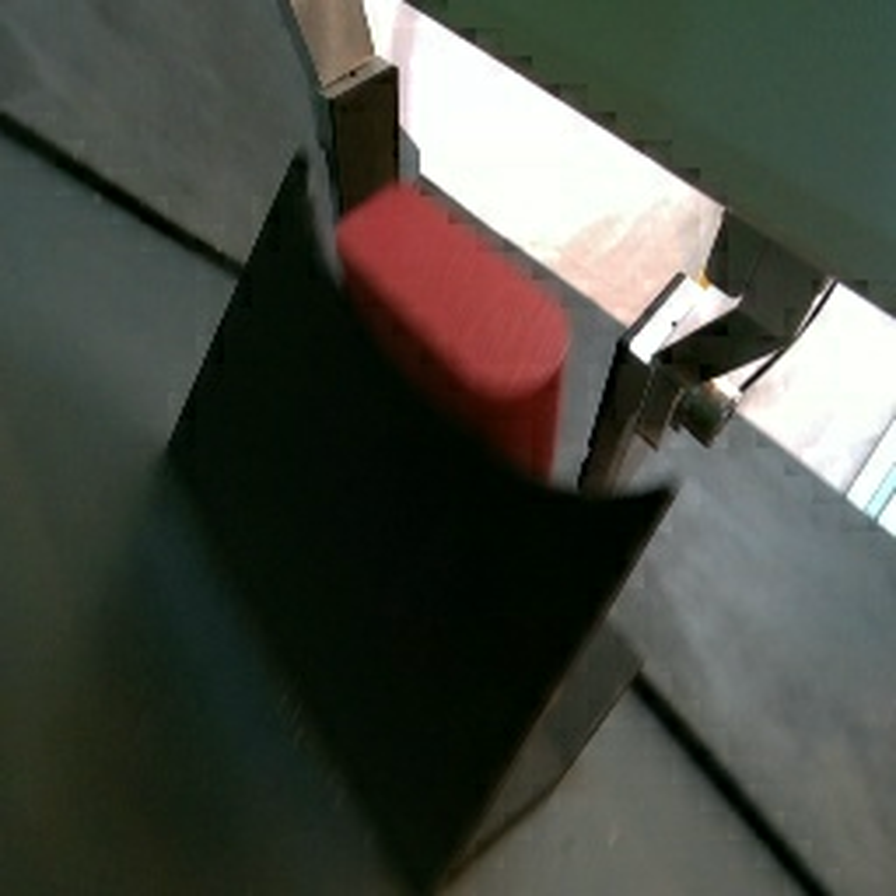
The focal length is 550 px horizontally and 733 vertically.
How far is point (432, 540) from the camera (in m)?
0.113
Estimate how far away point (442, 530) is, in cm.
11.2
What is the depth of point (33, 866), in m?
0.068
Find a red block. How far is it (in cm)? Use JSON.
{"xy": [453, 313], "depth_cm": 11.7}
